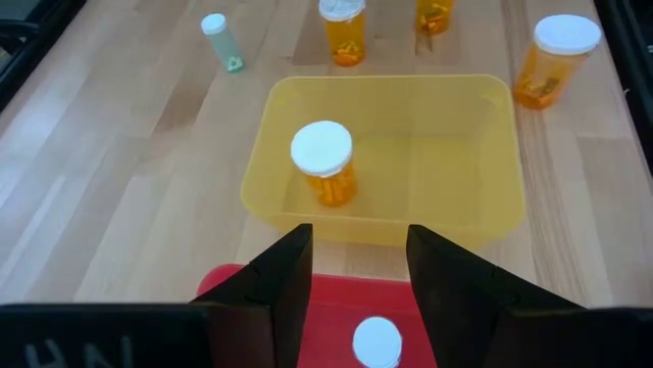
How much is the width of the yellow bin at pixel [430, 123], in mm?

133 mm

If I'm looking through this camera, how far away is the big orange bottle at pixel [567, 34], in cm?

25.4 cm

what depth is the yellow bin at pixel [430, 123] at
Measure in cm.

29.6 cm

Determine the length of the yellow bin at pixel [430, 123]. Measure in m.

0.187 m

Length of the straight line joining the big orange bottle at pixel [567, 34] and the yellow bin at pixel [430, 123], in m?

0.121 m

